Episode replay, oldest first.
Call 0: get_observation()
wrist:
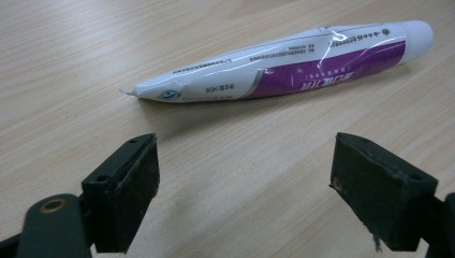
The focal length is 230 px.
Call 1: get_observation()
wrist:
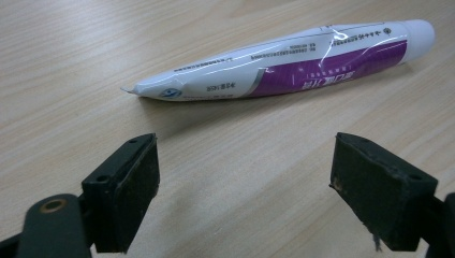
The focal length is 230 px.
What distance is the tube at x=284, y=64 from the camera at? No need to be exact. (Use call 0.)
0.14 m

